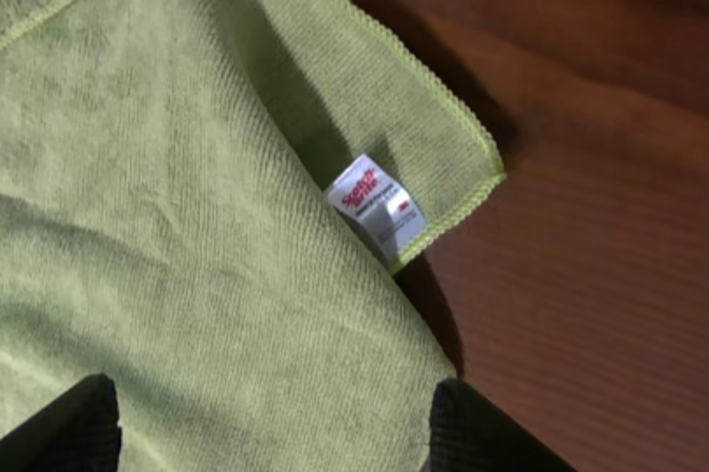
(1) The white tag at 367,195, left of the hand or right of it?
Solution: right
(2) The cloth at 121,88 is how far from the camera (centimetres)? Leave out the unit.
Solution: 22.1
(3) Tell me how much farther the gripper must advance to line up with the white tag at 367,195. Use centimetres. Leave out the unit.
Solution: 12.2
